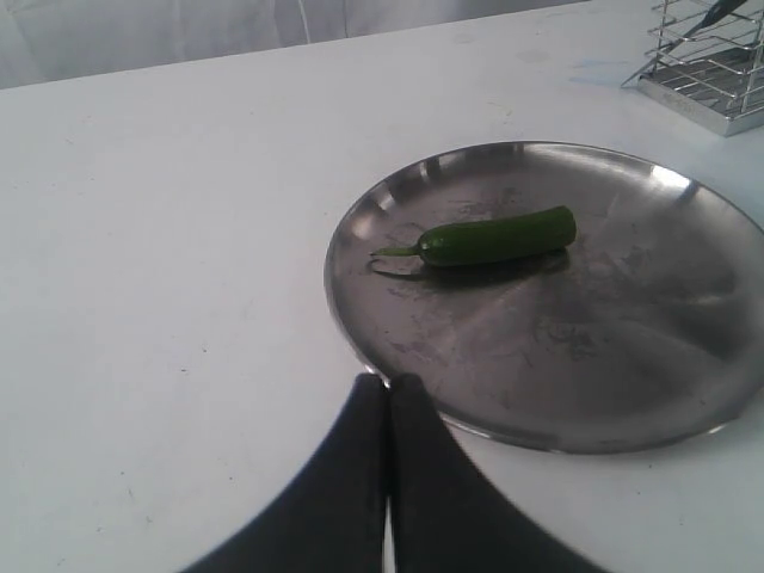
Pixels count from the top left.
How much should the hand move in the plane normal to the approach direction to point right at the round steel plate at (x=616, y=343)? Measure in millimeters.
In the gripper frame, pointing the fingers straight at the round steel plate at (x=616, y=343) calls for a shift of 123 mm right and 78 mm down.
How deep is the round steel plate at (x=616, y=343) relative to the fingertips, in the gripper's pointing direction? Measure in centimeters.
I'd say 17.6 cm.
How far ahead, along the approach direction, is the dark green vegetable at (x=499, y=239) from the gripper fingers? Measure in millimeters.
239 mm.
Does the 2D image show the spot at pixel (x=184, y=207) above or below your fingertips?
The spot at pixel (x=184, y=207) appears above the fingertips in the 2D image.
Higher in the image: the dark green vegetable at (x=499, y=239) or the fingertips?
In the image, the dark green vegetable at (x=499, y=239) appears higher than the fingertips.
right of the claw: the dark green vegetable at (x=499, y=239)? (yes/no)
Yes
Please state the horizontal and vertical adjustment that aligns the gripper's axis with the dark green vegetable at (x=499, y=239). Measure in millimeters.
It's 71 mm right and 42 mm down in the gripper's frame.
